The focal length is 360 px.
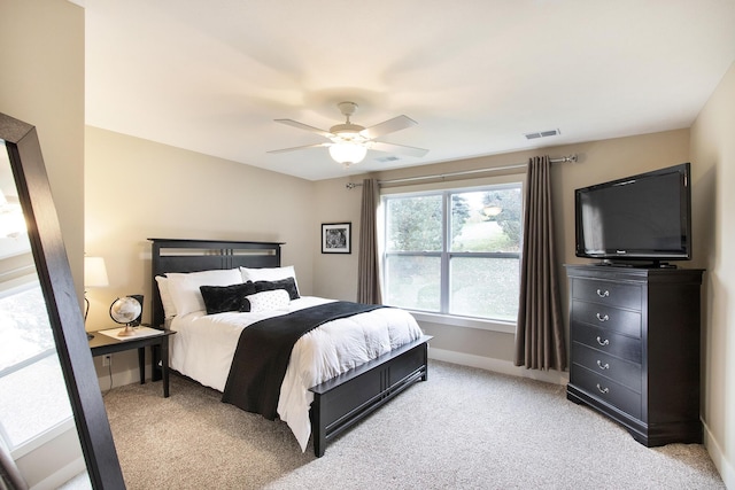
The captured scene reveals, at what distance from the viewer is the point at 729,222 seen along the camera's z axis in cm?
223

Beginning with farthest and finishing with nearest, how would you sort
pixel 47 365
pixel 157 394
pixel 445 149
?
pixel 445 149, pixel 157 394, pixel 47 365

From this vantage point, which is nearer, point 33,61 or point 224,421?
point 33,61

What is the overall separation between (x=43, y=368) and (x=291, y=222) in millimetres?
4169

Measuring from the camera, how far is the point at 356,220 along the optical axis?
5324 mm

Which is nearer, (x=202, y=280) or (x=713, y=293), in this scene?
(x=713, y=293)

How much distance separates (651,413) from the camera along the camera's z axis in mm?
2605

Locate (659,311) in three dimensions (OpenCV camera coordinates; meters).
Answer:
(2.14, 0.49, 2.63)

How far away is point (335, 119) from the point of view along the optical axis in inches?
120

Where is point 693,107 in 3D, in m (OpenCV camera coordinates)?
(2.51, -1.06, 2.78)

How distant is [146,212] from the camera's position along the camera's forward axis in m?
3.75

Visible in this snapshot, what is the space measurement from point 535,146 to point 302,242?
3.46 m

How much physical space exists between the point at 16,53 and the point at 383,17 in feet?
4.98

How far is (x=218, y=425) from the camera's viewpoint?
2.83m

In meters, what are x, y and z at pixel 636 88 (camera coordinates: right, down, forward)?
(1.85, -1.07, 2.47)

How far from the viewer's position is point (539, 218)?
150 inches

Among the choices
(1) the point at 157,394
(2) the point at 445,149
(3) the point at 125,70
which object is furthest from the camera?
(2) the point at 445,149

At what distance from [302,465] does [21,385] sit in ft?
5.38

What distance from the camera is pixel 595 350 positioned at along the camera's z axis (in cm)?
310

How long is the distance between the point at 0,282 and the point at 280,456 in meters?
1.88

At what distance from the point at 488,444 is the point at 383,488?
92cm

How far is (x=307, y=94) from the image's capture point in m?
2.56

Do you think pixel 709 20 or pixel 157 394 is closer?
pixel 709 20
